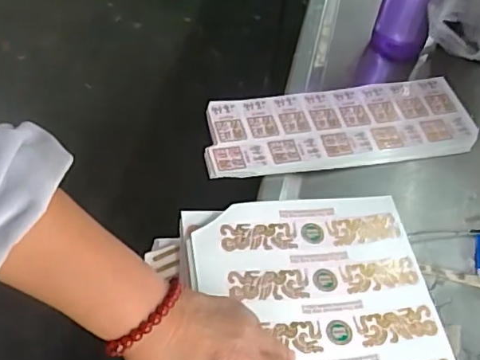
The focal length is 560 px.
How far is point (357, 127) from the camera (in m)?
0.659
